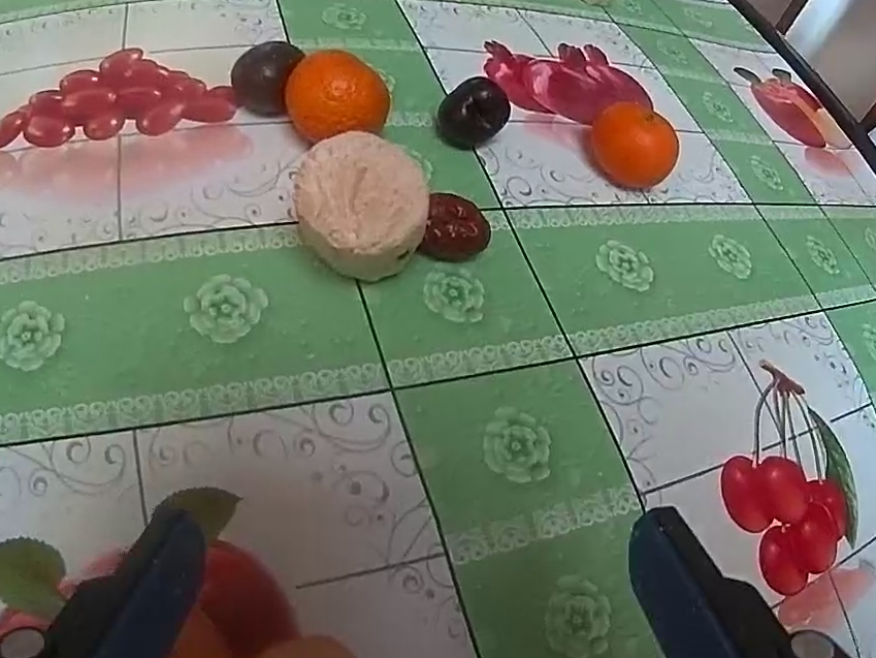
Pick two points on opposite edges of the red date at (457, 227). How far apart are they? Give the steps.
Actual size ≈ 2.0 cm
Opposite edges: (450, 261), (465, 198)
Size in the image = √((465 - 450)² + (261 - 198)²) = 65 px
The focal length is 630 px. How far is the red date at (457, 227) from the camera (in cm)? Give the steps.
Depth = focal length · actual size / size in the image = 630 · 2.0 / 65 = 19.4 cm
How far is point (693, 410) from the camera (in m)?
0.186
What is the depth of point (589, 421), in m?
0.175
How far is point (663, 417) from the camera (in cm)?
18.2
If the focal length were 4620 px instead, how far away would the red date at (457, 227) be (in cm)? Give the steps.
Depth = focal length · actual size / size in the image = 4620 · 2.0 / 65 = 142.2 cm
